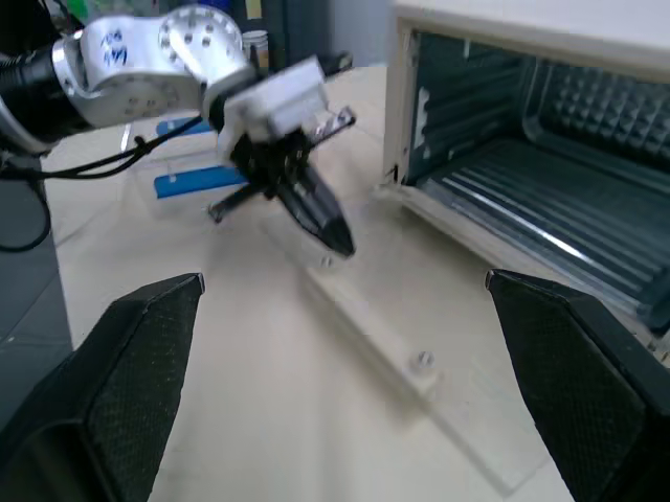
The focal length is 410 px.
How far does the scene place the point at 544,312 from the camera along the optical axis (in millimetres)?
78

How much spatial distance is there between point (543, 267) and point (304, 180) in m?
0.18

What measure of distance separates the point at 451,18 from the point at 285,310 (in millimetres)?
232

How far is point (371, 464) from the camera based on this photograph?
0.22 m

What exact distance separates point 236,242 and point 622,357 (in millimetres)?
348

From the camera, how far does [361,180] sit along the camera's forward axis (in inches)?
18.09

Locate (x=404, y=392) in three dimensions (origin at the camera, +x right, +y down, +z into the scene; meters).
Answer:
(0.047, 0.089, 0.253)

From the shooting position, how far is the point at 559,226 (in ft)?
1.05

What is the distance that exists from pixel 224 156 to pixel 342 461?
0.703ft

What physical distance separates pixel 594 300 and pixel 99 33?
0.32 metres

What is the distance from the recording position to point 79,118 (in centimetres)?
30.5

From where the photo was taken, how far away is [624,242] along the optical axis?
0.30 metres

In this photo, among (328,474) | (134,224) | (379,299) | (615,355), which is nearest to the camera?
(615,355)

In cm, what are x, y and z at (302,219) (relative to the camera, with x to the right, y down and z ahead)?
(-1.9, -2.1, 29.8)

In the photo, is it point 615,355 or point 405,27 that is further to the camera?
point 405,27

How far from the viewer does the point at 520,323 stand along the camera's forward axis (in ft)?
0.28

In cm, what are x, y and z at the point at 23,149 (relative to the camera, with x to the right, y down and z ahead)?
(-23.1, -7.5, 31.2)

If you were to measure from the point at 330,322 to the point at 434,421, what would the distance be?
0.319 feet

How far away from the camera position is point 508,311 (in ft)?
0.30

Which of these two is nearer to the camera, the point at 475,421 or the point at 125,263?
the point at 475,421

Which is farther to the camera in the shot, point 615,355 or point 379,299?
point 379,299

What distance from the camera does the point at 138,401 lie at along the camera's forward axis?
67 mm

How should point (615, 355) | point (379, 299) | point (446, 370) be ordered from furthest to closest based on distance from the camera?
point (379, 299) → point (446, 370) → point (615, 355)
